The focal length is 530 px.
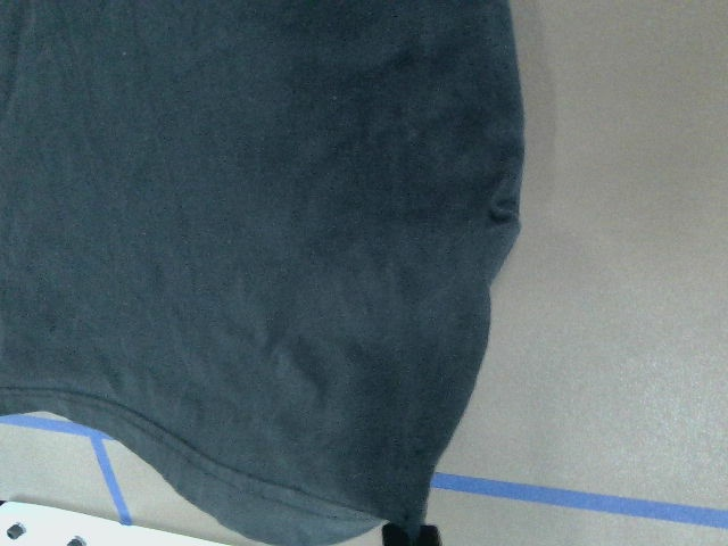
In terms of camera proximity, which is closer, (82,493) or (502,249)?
(502,249)

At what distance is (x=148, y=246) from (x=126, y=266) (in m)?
0.02

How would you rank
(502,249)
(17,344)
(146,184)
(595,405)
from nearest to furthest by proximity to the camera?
1. (502,249)
2. (595,405)
3. (146,184)
4. (17,344)

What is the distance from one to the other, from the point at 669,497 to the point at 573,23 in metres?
0.20

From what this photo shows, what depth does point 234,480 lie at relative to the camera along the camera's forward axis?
0.882 feet

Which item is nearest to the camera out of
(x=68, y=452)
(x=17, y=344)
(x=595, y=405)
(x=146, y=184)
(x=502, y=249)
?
(x=502, y=249)

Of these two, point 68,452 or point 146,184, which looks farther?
point 68,452

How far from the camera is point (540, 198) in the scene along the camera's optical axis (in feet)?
0.66

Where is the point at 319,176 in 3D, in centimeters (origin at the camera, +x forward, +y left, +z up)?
(21.4, 1.9, 3.8)

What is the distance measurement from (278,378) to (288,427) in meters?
0.03

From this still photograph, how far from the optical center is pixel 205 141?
229 millimetres

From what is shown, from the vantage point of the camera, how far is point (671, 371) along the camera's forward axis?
209 mm

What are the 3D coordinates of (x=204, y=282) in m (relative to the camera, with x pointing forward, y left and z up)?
(0.248, 0.076, -0.005)

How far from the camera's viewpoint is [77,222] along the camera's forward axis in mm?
271

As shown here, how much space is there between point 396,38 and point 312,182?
6.4 cm

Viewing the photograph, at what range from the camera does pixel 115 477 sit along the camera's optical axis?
0.35m

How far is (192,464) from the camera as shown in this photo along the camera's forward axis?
0.914 ft

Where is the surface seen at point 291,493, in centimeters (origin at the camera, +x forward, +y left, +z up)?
(25.5, 3.6, -10.7)

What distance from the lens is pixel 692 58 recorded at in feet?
0.55

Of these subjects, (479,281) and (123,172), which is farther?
(123,172)

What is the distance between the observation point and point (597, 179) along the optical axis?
0.19 meters

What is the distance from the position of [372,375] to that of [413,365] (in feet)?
0.06

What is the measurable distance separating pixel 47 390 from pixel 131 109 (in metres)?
0.18
